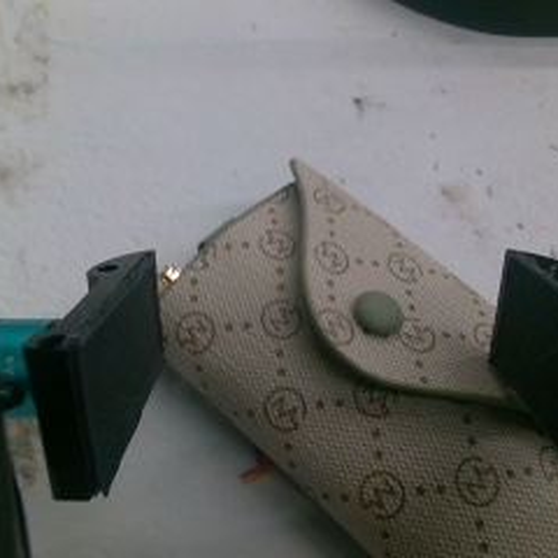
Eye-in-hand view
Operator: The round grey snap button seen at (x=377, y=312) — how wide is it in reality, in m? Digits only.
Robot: 0.010
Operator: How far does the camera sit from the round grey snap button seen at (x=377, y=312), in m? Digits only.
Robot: 0.104
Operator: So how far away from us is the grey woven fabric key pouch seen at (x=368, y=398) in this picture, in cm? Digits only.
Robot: 10.0
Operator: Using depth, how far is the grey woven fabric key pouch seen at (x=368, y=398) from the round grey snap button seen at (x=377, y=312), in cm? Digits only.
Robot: 1.7
